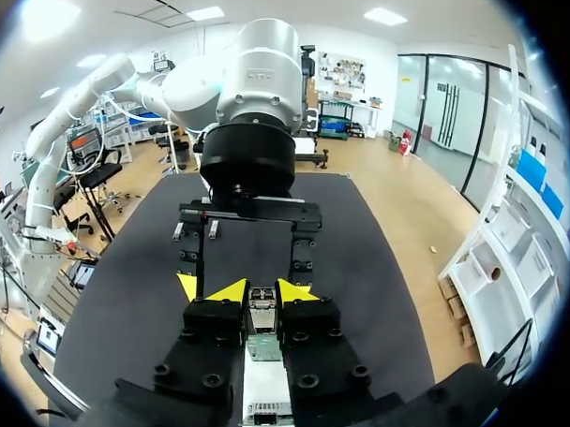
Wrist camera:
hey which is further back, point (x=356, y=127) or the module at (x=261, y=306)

point (x=356, y=127)

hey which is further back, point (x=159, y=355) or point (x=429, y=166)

point (x=429, y=166)

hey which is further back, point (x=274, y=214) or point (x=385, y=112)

point (x=385, y=112)

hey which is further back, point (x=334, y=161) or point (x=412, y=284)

point (x=334, y=161)

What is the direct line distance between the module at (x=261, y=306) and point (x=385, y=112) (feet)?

about 16 ft

